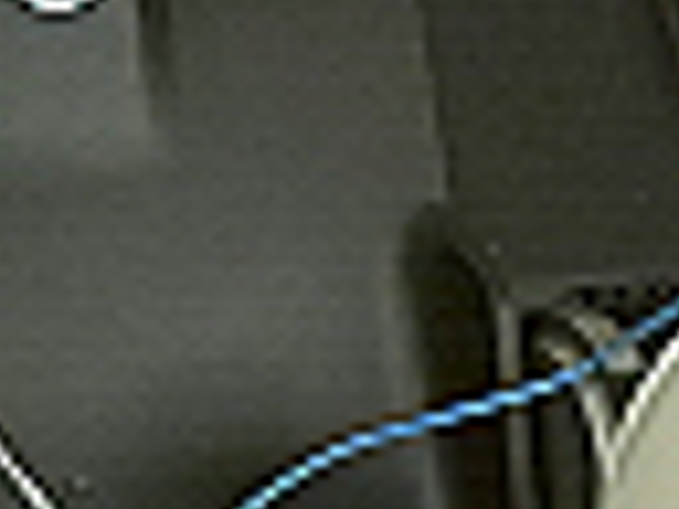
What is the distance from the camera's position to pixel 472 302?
0.421 meters

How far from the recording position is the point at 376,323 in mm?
434

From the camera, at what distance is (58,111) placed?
1.411 feet

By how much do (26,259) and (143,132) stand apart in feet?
0.248

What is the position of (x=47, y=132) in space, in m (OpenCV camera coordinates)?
(-0.126, -0.053, 0.427)

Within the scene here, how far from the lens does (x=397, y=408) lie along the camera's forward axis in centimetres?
42.5

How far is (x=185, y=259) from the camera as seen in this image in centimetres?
42.7

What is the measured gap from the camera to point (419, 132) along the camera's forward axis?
46.5 centimetres

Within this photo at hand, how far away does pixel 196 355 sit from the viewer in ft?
1.367

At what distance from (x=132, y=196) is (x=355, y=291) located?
10.7 centimetres

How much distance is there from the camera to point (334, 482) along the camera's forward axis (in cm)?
41.1

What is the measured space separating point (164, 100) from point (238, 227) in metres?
0.068

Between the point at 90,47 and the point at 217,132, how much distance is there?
0.220ft

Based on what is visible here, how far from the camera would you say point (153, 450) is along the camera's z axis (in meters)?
0.403

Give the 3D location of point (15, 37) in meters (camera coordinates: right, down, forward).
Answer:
(-0.141, -0.095, 0.431)

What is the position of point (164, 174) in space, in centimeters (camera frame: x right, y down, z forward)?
(-7.7, -3.6, 43.5)

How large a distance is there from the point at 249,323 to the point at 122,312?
5.4 centimetres
